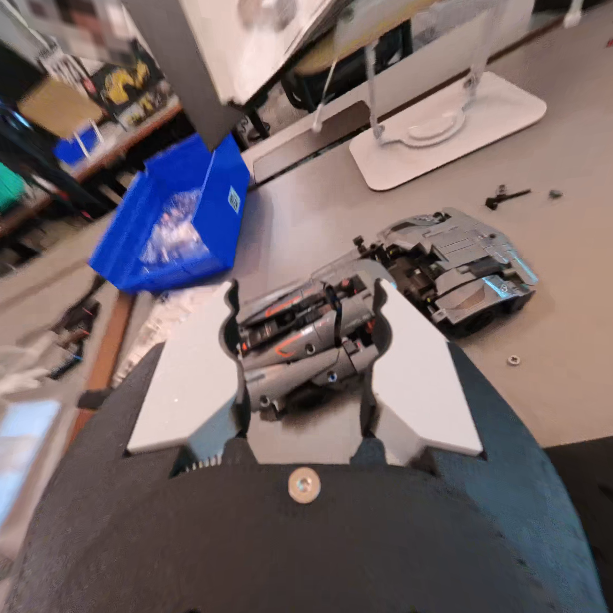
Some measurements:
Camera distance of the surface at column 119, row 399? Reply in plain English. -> Somewhere near 70 mm.
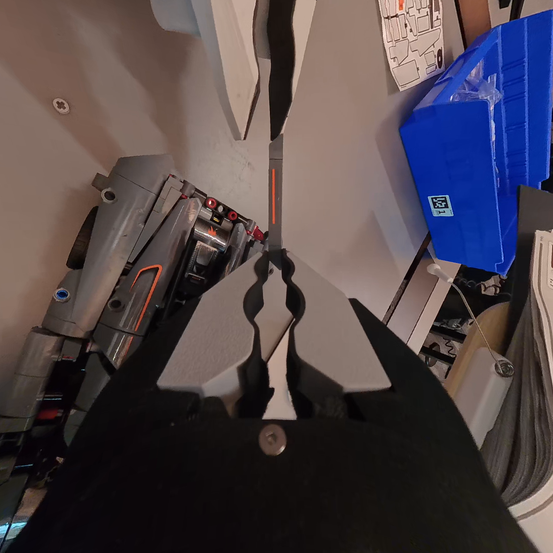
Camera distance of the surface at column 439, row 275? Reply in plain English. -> Somewhere near 422 mm.
